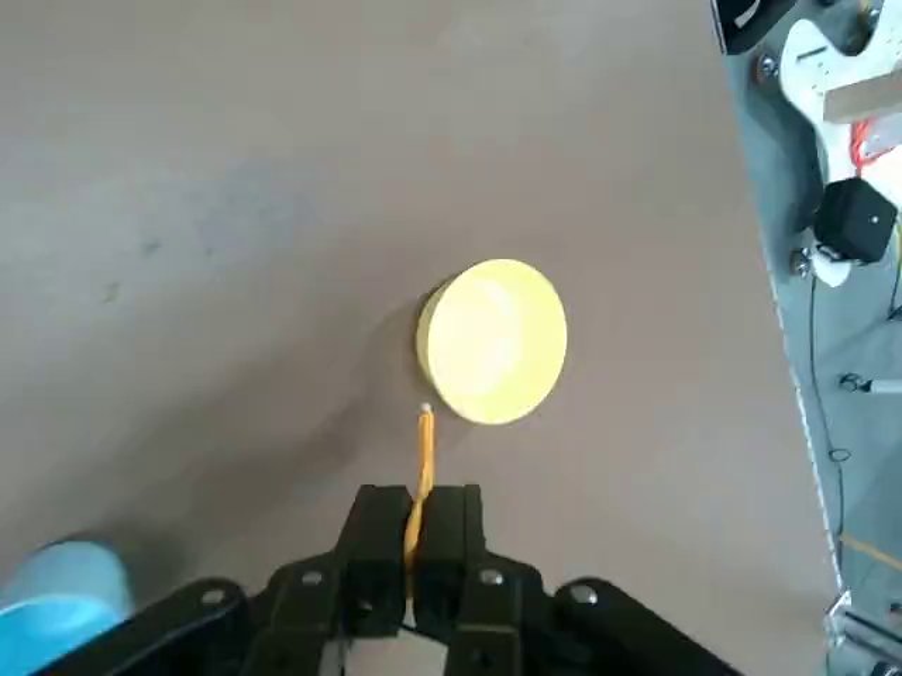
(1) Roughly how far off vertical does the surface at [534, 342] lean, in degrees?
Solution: ~22°
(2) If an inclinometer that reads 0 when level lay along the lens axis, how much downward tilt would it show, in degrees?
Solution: ~61°
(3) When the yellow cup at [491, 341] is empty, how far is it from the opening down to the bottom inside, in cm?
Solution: ~4.3 cm
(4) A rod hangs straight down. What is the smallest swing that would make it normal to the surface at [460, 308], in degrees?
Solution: ~4°
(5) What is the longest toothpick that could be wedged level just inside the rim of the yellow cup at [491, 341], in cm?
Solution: ~11.1 cm
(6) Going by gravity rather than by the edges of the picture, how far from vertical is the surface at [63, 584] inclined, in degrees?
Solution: ~8°
